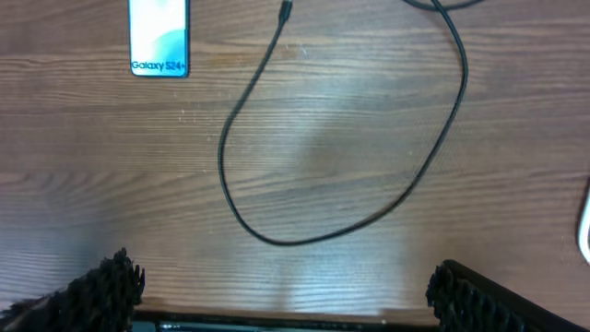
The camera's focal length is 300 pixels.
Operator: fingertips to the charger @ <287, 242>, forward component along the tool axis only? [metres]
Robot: 0.242
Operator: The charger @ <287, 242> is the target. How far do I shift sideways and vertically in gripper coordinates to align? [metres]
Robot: left 0.008; down 0.183
